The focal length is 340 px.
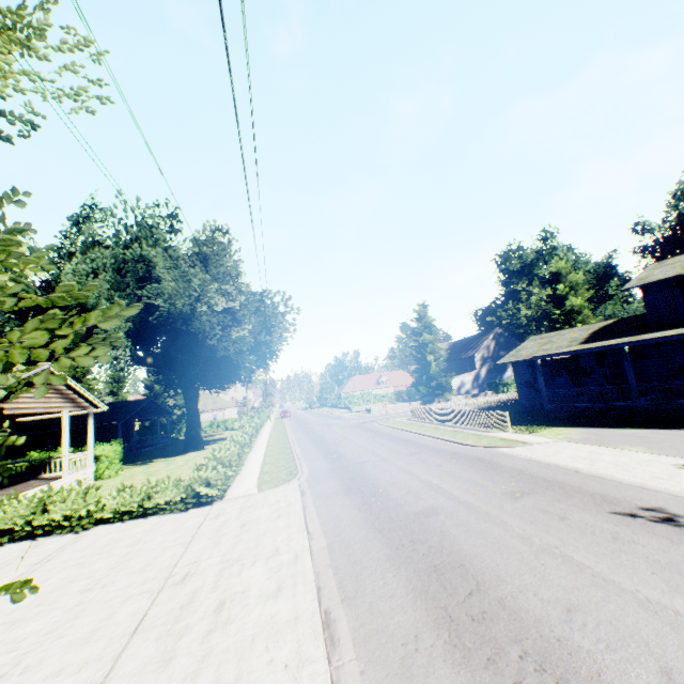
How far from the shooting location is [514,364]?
30172mm

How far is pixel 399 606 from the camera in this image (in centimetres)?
569

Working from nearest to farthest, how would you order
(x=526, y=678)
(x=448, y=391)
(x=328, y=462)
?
1. (x=526, y=678)
2. (x=328, y=462)
3. (x=448, y=391)

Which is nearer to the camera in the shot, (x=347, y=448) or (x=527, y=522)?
(x=527, y=522)

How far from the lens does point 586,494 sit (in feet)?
31.0

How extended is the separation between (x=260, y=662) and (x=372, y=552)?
11.2 feet

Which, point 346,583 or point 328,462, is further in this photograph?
point 328,462

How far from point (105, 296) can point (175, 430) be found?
31630 millimetres

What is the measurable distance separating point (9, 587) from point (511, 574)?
7068 mm

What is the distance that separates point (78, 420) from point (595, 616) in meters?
43.6

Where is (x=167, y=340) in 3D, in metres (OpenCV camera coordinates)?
(-14.76, -0.14, 28.89)

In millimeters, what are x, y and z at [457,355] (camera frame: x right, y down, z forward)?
(21764, 2507, 64188)

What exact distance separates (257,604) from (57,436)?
122 ft

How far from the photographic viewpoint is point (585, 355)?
1000 inches

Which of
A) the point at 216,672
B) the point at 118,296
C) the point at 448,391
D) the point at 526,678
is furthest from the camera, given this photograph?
the point at 448,391

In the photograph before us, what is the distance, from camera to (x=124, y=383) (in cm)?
5309

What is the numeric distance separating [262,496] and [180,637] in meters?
7.79

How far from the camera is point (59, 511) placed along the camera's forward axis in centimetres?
1205

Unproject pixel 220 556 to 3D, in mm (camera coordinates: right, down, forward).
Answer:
(-2993, 5287, 8438)

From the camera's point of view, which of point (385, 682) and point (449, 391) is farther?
point (449, 391)

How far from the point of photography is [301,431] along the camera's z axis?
37469 mm

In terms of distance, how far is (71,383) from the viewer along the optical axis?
1788 centimetres

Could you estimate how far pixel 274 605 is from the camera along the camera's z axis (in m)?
6.11
